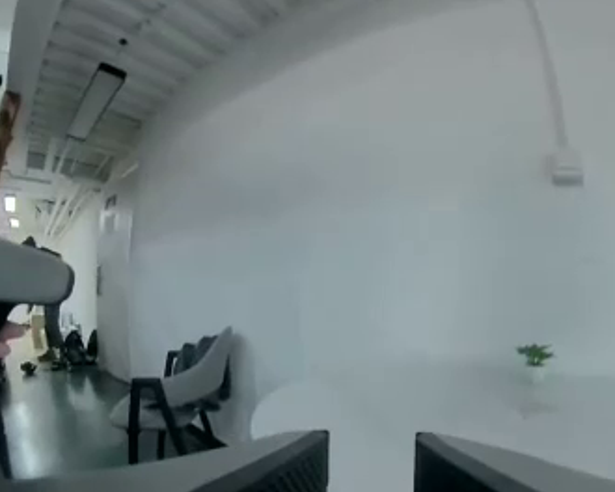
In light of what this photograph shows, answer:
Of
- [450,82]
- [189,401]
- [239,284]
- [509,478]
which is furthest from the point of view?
[239,284]

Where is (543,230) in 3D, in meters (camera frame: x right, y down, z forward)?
(0.599, -0.065, 0.576)

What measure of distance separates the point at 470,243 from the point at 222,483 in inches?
31.41

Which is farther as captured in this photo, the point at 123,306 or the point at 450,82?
the point at 123,306

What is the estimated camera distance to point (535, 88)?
0.629 metres

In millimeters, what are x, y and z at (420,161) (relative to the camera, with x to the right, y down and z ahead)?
(340, -276, 834)

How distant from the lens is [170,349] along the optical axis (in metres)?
1.711

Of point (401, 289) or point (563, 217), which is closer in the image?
point (563, 217)

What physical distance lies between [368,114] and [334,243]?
19.08 inches

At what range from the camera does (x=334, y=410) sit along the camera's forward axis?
447 millimetres

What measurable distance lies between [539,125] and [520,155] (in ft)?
0.365

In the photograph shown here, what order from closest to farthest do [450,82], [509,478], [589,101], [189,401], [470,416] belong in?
1. [509,478]
2. [470,416]
3. [589,101]
4. [450,82]
5. [189,401]

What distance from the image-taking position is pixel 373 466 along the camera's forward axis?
270 mm

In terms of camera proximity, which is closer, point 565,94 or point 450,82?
point 565,94

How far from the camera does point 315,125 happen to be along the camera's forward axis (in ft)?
3.754

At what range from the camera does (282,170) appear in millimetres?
1227

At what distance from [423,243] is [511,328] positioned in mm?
351

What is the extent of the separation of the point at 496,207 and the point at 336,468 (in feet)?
2.405

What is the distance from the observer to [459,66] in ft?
2.603

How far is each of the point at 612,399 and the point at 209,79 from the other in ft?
8.437

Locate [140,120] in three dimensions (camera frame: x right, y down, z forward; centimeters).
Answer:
(-170.1, -128.5, 273.1)

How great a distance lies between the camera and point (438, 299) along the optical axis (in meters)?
0.730

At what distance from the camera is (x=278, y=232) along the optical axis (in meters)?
1.183
